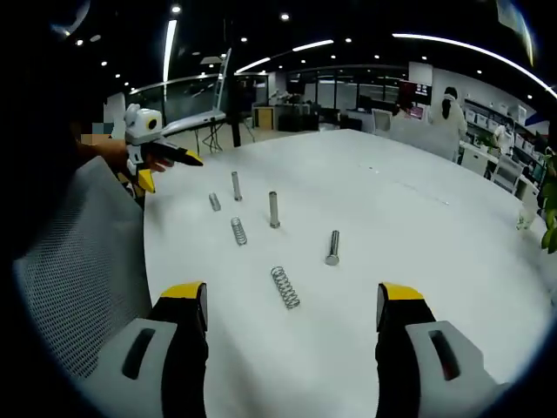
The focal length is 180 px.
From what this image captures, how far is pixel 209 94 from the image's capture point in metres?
4.167

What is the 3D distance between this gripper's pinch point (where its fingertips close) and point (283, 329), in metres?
0.067

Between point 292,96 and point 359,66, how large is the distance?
2133 millimetres

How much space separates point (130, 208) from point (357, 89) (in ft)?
16.897

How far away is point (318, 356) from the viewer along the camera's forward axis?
0.127 metres

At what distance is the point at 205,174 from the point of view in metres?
0.509

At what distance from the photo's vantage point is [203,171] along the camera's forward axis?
0.530m

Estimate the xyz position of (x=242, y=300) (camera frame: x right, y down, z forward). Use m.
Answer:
(-0.048, 0.105, 0.184)

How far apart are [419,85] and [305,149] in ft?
12.654

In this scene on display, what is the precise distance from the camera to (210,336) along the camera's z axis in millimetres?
143

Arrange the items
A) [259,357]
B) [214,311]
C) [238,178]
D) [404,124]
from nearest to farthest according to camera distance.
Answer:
1. [259,357]
2. [214,311]
3. [238,178]
4. [404,124]

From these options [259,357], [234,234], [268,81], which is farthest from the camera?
[268,81]

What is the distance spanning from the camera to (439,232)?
0.254m

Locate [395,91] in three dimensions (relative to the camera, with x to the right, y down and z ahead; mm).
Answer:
(2604, -2739, 3158)

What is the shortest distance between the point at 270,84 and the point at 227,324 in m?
6.163

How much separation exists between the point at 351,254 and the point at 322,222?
81mm

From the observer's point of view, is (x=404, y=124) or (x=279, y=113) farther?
(x=279, y=113)

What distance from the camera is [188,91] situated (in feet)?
13.038

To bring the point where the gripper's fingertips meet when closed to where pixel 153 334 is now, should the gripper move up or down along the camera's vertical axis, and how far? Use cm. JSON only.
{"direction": "up", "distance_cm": 1.7}

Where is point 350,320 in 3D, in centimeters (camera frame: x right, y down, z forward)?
(6.7, 11.8, 15.7)

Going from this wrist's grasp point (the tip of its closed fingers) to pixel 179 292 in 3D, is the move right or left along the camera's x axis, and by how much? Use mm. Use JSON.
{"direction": "left", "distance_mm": 53}

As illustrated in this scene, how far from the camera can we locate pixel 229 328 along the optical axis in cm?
15.3

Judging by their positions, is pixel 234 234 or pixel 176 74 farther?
pixel 176 74

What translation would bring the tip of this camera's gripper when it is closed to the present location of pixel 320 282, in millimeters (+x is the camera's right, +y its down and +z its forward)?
(38, 28, 78)

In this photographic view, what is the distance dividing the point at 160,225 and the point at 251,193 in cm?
20.6

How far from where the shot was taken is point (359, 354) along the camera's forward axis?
0.400ft

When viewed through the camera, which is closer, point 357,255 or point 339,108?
point 357,255
